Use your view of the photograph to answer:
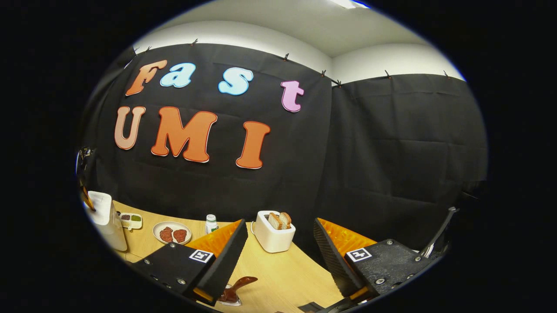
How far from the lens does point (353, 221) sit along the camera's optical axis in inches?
26.13

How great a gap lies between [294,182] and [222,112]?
67.1cm

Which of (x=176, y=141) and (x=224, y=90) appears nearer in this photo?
(x=176, y=141)

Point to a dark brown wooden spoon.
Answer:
(246,281)

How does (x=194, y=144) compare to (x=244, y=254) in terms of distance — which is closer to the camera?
(x=244, y=254)

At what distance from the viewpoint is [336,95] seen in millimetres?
1040

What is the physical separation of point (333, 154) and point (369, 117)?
402mm

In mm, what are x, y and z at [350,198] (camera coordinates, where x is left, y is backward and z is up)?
(-427, -742, -266)

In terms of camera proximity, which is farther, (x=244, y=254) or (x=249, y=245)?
(x=249, y=245)

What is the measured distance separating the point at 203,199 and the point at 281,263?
0.57 m

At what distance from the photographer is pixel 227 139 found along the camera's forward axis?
72.4 centimetres

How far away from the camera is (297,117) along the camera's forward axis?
3.021ft

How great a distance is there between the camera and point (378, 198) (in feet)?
1.95

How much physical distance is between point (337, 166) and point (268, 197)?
512 millimetres

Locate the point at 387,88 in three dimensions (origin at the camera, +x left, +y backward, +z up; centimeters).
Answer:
(-76.3, -64.3, 56.8)

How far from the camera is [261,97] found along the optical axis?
0.80m

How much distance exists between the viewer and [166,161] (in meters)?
0.58

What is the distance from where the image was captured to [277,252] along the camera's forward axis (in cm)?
47.3
